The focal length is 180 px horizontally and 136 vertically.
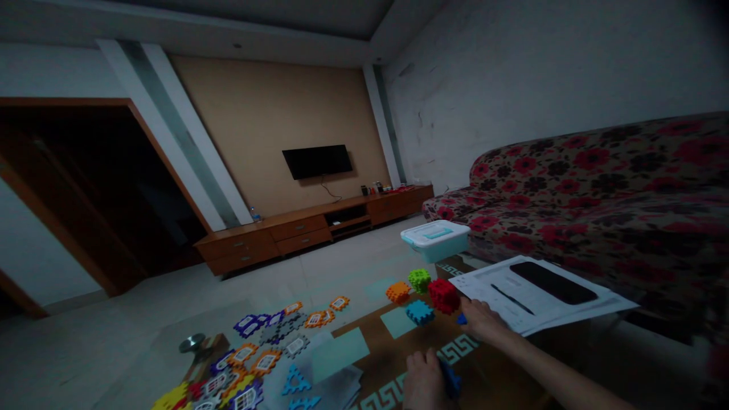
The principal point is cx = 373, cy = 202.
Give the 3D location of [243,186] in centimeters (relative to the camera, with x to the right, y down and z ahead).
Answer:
(-140.7, -22.4, 195.3)

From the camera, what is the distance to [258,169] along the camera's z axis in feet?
6.465

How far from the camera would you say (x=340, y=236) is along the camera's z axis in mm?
2099

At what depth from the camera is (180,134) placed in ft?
5.001

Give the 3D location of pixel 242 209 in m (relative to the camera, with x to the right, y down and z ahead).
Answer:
(-1.426, 0.116, 1.960)

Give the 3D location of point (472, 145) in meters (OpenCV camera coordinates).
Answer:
(1.008, -0.767, 1.841)

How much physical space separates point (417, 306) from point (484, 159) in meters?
1.648

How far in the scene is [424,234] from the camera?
72.3 centimetres

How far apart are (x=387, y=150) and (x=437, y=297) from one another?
100.88 inches

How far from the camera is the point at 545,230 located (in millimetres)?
860

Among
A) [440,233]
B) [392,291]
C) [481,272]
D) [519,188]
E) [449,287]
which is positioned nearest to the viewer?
[449,287]

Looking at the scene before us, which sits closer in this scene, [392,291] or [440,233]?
[392,291]

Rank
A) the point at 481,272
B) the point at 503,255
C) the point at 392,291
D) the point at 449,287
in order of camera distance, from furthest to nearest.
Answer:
1. the point at 503,255
2. the point at 481,272
3. the point at 392,291
4. the point at 449,287

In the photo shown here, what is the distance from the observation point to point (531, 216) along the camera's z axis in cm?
105.7

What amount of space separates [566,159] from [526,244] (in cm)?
82.2

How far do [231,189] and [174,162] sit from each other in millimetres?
519

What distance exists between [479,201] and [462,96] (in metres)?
1.301

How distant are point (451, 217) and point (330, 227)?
4.252ft

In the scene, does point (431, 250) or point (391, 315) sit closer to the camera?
point (391, 315)

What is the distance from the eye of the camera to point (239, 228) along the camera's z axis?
200.7cm

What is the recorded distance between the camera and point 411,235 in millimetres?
736

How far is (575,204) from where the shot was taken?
1.141m

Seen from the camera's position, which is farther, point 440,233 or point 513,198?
point 513,198
